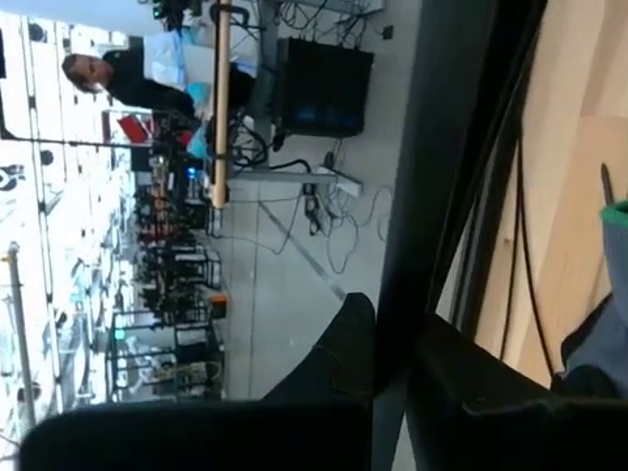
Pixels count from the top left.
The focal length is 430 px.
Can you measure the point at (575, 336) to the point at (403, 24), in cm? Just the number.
219.0
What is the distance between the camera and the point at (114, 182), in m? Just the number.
3.467
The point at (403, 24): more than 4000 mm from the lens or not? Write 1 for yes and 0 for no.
0
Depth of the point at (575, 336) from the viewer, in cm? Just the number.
27.3
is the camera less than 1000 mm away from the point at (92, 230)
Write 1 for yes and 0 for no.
0
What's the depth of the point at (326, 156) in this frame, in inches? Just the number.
112.3
